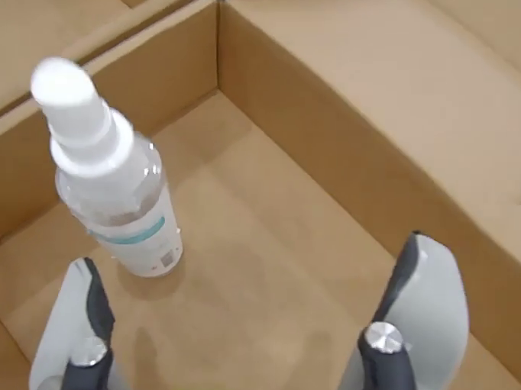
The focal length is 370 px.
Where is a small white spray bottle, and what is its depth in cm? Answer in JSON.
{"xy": [111, 180], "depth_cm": 11.6}
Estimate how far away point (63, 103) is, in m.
0.091
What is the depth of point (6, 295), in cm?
20.7
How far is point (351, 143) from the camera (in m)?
0.196
